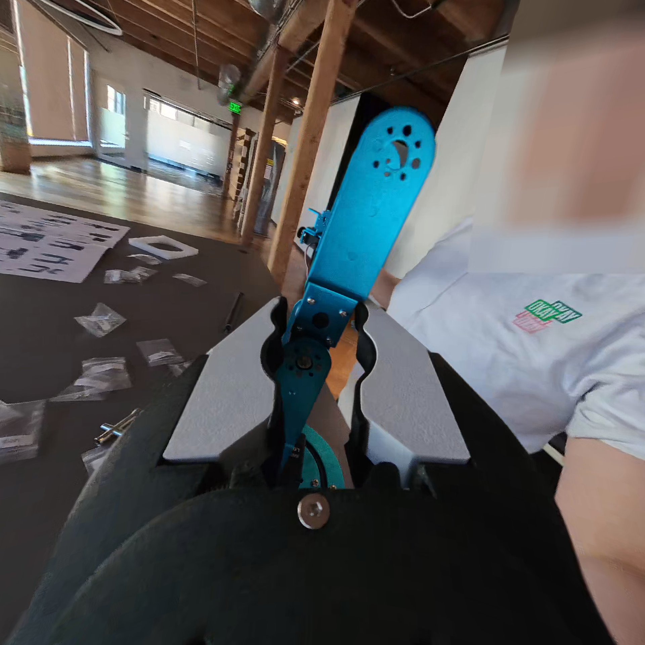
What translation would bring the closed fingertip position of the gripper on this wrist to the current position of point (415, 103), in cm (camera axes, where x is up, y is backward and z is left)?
(363.3, -434.9, -154.6)

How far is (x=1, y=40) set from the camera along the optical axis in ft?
13.40

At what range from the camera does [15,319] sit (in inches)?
13.89

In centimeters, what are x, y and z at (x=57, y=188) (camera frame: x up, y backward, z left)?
(226.1, -455.9, 446.3)

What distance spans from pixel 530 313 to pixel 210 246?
2.822 feet

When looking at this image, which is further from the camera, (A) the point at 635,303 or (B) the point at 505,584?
(A) the point at 635,303

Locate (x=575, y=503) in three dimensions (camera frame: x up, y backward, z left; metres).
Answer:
(-0.156, -0.234, -0.218)

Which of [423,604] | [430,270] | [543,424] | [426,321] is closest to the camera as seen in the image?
[423,604]

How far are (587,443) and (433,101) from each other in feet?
18.82

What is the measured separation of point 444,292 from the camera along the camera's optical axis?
1.278 feet

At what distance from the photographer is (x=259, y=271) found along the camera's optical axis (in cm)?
82.4

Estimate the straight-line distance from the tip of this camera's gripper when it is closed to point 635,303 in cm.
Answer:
29.2

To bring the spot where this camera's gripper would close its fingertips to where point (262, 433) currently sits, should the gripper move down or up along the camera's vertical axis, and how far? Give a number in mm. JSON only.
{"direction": "down", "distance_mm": 43}

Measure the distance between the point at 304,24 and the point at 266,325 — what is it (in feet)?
14.74

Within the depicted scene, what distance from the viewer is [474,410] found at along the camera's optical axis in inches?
2.89

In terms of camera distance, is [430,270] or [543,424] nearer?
[543,424]

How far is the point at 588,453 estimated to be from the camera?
0.24 meters

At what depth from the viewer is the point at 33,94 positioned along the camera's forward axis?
16.012 feet

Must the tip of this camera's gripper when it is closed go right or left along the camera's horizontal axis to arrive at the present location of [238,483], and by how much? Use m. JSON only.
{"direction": "left", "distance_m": 0.017}

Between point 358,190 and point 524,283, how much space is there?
307 millimetres

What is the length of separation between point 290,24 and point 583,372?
4776 millimetres

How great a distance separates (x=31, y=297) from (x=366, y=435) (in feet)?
1.82

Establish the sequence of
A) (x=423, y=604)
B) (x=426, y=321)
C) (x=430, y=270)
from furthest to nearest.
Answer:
(x=430, y=270), (x=426, y=321), (x=423, y=604)

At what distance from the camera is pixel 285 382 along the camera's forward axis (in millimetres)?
132

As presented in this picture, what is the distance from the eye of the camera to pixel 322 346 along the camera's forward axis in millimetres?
124

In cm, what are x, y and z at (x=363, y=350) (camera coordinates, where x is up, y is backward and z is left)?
(-1.1, -10.4, -1.6)

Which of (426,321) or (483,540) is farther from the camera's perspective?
(426,321)
